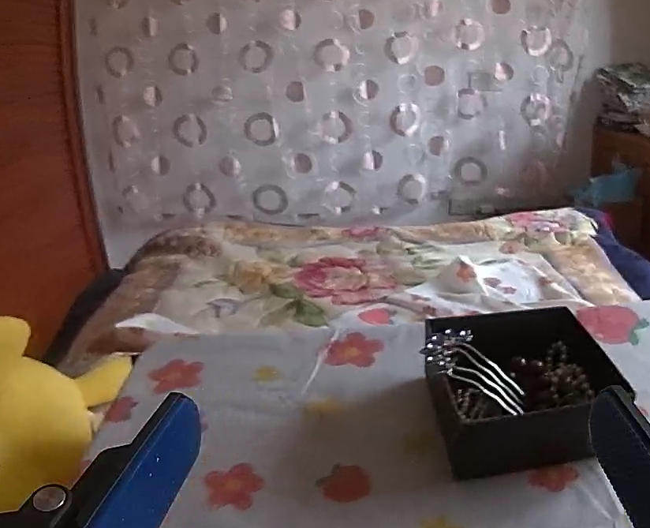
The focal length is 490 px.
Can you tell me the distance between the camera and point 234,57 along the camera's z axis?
194.4cm

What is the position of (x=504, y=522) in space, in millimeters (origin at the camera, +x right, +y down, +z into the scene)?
(106, 162, 257)

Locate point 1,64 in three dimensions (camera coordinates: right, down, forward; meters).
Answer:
(-0.697, -0.404, 0.789)

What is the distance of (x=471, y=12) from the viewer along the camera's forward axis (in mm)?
1859

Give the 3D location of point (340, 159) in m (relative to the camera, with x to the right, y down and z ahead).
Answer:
(0.063, -0.466, 2.131)

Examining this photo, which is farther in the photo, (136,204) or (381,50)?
(136,204)

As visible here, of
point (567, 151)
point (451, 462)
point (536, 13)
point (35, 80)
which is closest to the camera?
point (451, 462)

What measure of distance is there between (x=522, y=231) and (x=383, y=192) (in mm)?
923

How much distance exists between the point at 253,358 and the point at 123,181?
1.963m

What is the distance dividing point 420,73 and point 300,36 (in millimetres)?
547

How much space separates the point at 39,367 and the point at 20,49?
2.337 ft

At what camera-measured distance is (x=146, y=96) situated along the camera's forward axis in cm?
199.5

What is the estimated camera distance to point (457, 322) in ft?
1.251

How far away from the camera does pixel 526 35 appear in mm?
1880

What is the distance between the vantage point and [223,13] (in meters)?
1.867

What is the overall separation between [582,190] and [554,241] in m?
0.708

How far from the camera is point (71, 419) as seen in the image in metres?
0.591

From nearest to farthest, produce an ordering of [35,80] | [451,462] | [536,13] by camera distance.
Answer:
[451,462] → [35,80] → [536,13]

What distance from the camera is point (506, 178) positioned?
2.141m

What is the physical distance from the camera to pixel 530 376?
33.9 centimetres

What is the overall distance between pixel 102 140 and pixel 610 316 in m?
2.195

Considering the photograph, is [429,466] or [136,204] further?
[136,204]

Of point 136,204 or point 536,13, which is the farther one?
point 136,204
